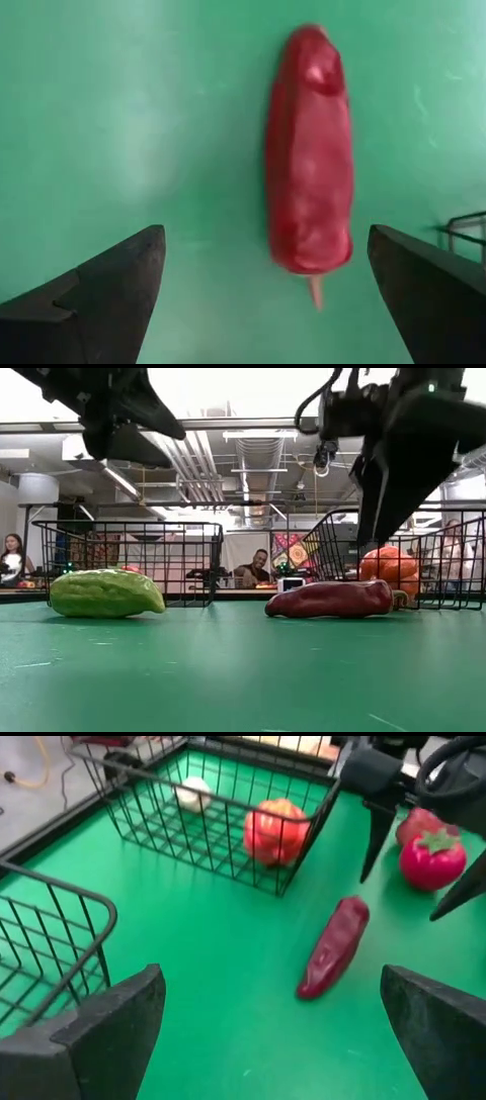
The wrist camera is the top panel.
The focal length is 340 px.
(1) What's the long dark-red pepper at x=308, y=156's width?
Solution: 4 centimetres.
(2) Give me a length estimate for the long dark-red pepper at x=308, y=156.
Solution: 14 centimetres.
(3) distance camera the long dark-red pepper at x=308, y=156
Solution: 15 centimetres.
